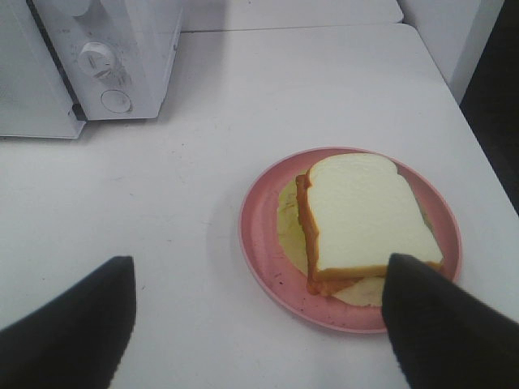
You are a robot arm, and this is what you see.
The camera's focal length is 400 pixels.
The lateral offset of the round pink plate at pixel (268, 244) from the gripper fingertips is 1.4 cm right.
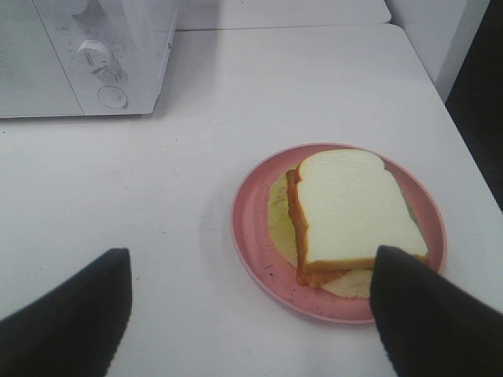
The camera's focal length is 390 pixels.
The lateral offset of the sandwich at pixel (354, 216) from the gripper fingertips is 10.0 cm right.
